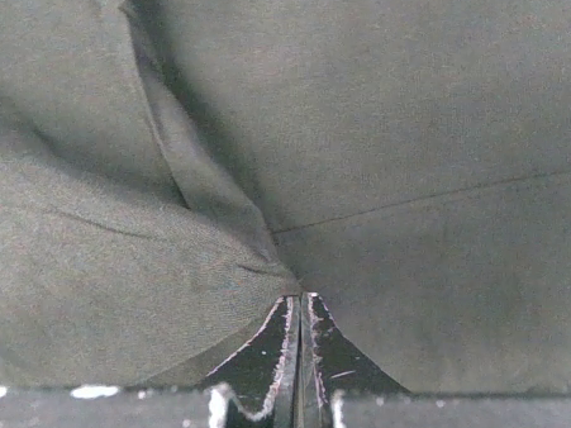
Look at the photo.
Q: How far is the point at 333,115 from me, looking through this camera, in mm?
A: About 194 millimetres
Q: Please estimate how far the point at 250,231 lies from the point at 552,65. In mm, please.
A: About 131 millimetres
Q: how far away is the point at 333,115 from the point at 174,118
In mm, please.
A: About 62 millimetres
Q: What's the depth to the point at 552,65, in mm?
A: About 185 millimetres
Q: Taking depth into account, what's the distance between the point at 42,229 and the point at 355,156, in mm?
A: About 126 millimetres
